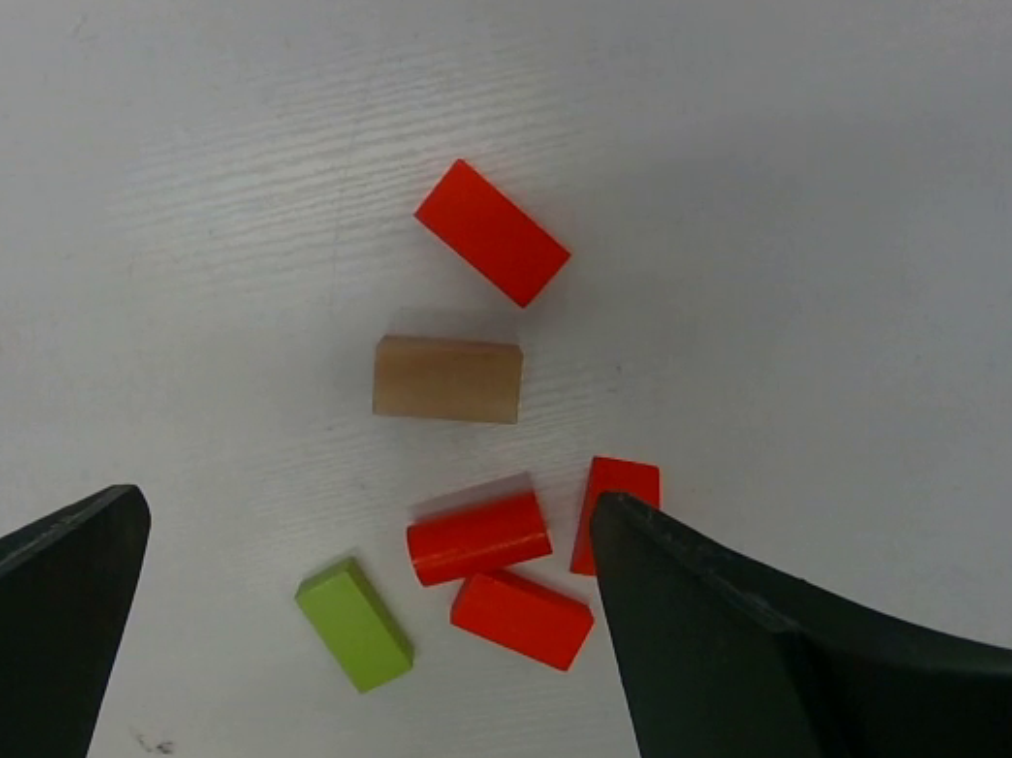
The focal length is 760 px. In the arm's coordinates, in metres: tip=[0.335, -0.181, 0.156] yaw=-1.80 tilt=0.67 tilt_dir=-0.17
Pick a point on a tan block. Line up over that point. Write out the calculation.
Tan block: at (435, 379)
Going straight down, the gripper lands at: (396, 397)
Gap right in the image ~ 0.014 m
Gap up in the image ~ 0.007 m
Image right, in the arm's axes = (cos(yaw), sin(yaw)) = (cos(-1.80), sin(-1.80)) = (-0.227, -0.974)
Image up, in the arm's axes = (-sin(yaw), cos(yaw)) = (0.974, -0.227)
Move = gap right * image right + gap up * image up = 0.014 * (-0.227, -0.974) + 0.007 * (0.974, -0.227) = (0.004, -0.015) m
New position = tip + move = (0.335, -0.181) + (0.004, -0.015) = (0.339, -0.196) m
Length of the move = sqrt(0.004**2 + (-0.015)**2) = 0.016 m
Lined up already (within 0.02 m)? 0.016 < 0.02, so yes
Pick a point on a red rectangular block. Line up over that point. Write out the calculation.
Red rectangular block: at (642, 475)
Going straight down, the gripper lands at: (396, 397)
Gap right in the image ~ 0.091 m
Gap up in the image ~ -0.032 m
Image right, in the arm's axes = (cos(yaw), sin(yaw)) = (cos(-1.80), sin(-1.80)) = (-0.227, -0.974)
Image up, in the arm's axes = (-sin(yaw), cos(yaw)) = (0.974, -0.227)
Move = gap right * image right + gap up * image up = 0.091 * (-0.227, -0.974) + (-0.032) * (0.974, -0.227) = (-0.052, -0.081) m
New position = tip + move = (0.335, -0.181) + (-0.052, -0.081) = (0.283, -0.262) m
Length of the move = sqrt((-0.052)**2 + (-0.081)**2) = 0.096 m
Lined up already (within 0.02 m)? 0.096 >= 0.02, so no
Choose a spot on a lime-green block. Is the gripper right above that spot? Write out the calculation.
Lime-green block: at (349, 615)
Going straight down, the gripper lands at: (396, 397)
Gap right in the image ~ -0.019 m
Gap up in the image ~ -0.090 m
Image right, in the arm's axes = (cos(yaw), sin(yaw)) = (cos(-1.80), sin(-1.80)) = (-0.227, -0.974)
Image up, in the arm's axes = (-sin(yaw), cos(yaw)) = (0.974, -0.227)
Move = gap right * image right + gap up * image up = -0.019 * (-0.227, -0.974) + (-0.090) * (0.974, -0.227) = (-0.083, 0.039) m
New position = tip + move = (0.335, -0.181) + (-0.083, 0.039) = (0.252, -0.142) m
Length of the move = sqrt((-0.083)**2 + 0.039**2) = 0.092 m
Lined up (within 0.02 m)? 0.092 >= 0.02, so no
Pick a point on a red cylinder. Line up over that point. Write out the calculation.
Red cylinder: at (495, 534)
Going straight down, the gripper lands at: (396, 397)
Gap right in the image ~ 0.035 m
Gap up in the image ~ -0.050 m
Image right, in the arm's axes = (cos(yaw), sin(yaw)) = (cos(-1.80), sin(-1.80)) = (-0.227, -0.974)
Image up, in the arm's axes = (-sin(yaw), cos(yaw)) = (0.974, -0.227)
Move = gap right * image right + gap up * image up = 0.035 * (-0.227, -0.974) + (-0.050) * (0.974, -0.227) = (-0.057, -0.023) m
New position = tip + move = (0.335, -0.181) + (-0.057, -0.023) = (0.278, -0.204) m
Length of the move = sqrt((-0.057)**2 + (-0.023)**2) = 0.061 m
Lined up already (within 0.02 m)? 0.061 >= 0.02, so no
